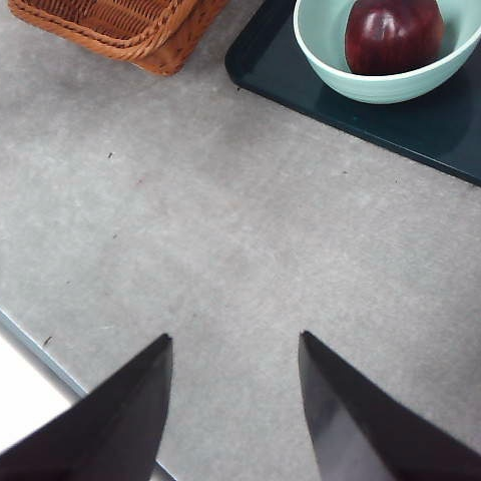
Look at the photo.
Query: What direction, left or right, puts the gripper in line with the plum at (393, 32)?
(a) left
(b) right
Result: b
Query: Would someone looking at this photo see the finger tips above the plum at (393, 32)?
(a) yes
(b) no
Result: b
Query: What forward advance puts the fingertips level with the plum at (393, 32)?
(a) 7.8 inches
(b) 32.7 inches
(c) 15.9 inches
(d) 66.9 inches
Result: a
